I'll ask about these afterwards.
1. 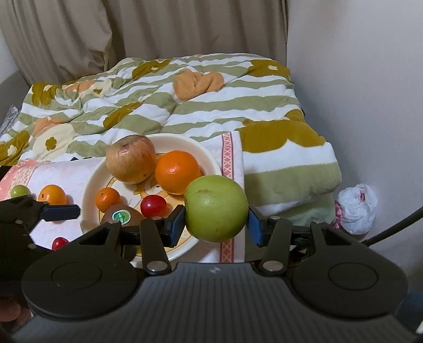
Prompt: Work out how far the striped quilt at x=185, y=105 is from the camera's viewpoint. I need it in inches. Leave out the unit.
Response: 29.2

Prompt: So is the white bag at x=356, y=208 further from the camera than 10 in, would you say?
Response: yes

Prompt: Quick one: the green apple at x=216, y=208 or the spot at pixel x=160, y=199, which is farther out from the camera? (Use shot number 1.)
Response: spot at pixel x=160, y=199

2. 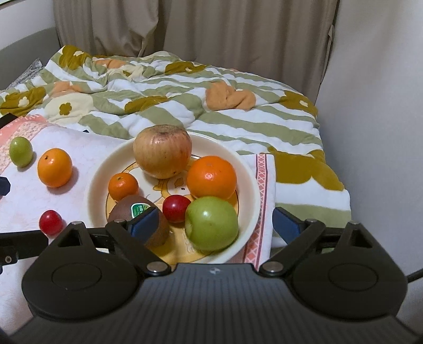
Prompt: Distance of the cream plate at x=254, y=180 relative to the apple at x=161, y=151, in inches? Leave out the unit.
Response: 4.3

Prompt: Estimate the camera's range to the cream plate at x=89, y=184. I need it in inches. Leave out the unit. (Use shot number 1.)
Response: 9.7

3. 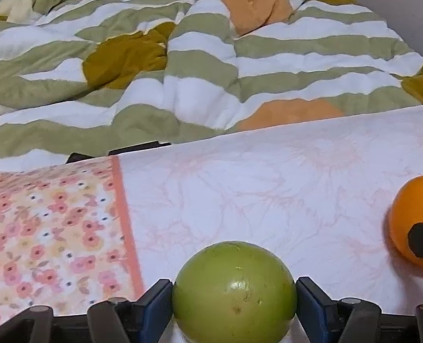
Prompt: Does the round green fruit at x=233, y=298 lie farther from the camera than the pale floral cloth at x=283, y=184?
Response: no

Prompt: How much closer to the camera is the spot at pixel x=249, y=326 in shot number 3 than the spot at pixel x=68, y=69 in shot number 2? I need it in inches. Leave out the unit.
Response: 27.5

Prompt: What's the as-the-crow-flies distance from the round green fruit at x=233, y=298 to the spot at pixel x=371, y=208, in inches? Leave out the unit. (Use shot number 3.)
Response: 5.5

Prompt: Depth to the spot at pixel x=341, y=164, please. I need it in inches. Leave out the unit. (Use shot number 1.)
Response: 25.6

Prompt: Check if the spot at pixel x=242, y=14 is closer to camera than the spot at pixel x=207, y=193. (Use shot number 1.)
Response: no

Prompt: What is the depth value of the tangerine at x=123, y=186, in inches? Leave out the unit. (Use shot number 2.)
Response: 7.9

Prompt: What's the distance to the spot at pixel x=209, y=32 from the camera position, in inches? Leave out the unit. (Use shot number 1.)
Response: 43.0

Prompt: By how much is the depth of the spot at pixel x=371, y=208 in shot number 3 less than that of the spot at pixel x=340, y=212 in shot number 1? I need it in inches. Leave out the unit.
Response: 11.3

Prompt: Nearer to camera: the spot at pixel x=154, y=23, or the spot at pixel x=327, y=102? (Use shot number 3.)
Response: spot at pixel x=327, y=102

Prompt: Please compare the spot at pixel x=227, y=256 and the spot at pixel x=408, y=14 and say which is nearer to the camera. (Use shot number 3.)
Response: spot at pixel x=227, y=256

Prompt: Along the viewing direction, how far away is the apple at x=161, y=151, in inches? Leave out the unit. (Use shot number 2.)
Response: 8.3

